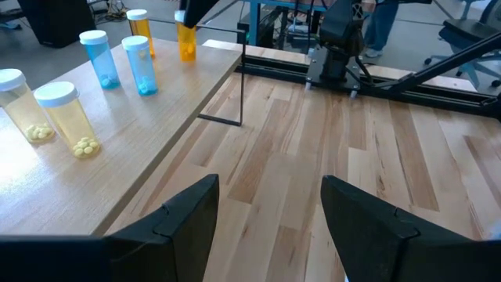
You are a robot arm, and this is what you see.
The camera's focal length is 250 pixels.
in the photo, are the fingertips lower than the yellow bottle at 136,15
yes

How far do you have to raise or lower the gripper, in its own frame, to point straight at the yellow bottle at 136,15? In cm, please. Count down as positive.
-10.1

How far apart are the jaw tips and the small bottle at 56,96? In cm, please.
17.9

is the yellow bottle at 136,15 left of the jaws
yes

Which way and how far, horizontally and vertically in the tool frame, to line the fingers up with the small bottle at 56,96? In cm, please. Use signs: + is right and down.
(-15.4, -2.5)

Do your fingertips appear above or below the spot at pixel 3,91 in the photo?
below

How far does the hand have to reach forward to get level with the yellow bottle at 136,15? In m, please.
0.276

